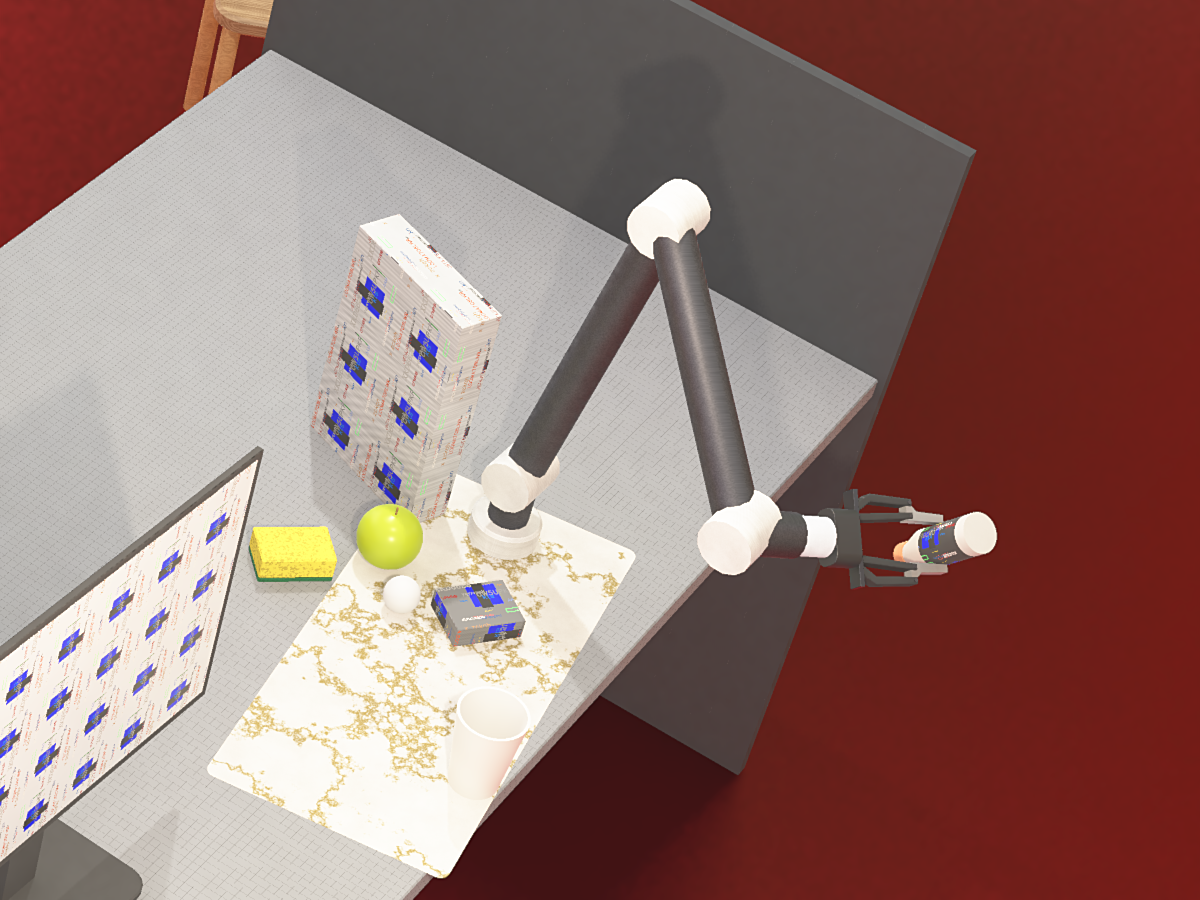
Compared to 0.03 m, is the sponge at x=292, y=554 wider? Reply YES or NO.
Answer:
YES.
Tell me the distance from the camera to the box at x=404, y=368. Round it.
Answer:
Roughly 4.4 m.
Could you tell me how long the sponge at x=292, y=554 is in the real world? Round it.
Answer:
Roughly 0.1 m.
Find the distance between the ball and the camera. Round it.
Answer:
Roughly 4.3 m.
Work out how far the sponge at x=292, y=554 is from the camera's viewpoint. Round it.
Answer:
Roughly 4.3 m.
